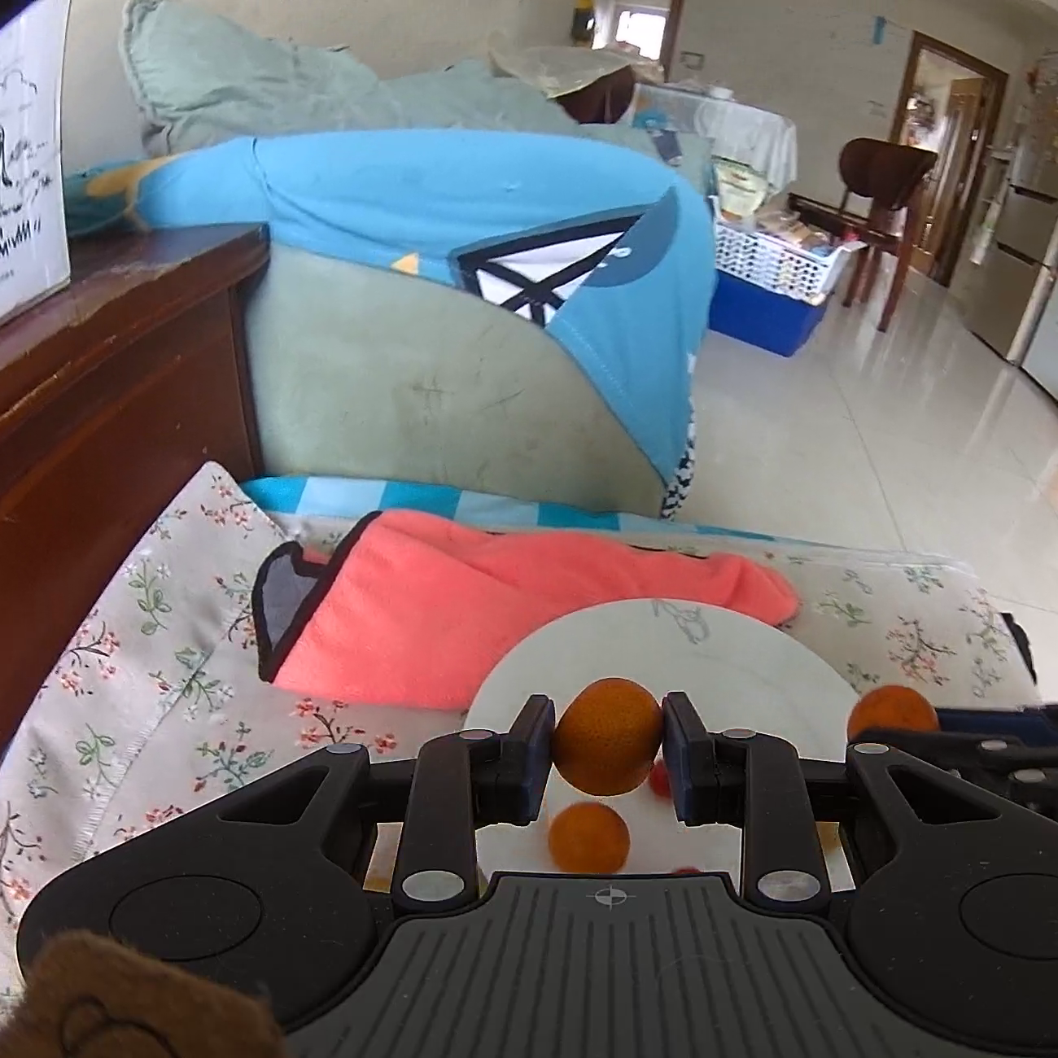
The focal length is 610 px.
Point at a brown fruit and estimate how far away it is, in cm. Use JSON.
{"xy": [609, 732], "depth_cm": 13.4}
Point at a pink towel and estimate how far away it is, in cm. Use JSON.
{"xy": [419, 604], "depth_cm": 28.8}
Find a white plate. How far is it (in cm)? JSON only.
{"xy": [745, 674], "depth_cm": 31.0}
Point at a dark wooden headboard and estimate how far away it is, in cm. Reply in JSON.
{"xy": [103, 395], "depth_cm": 22.0}
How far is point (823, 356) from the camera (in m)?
1.77
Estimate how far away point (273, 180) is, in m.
0.29
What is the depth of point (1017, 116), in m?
2.23
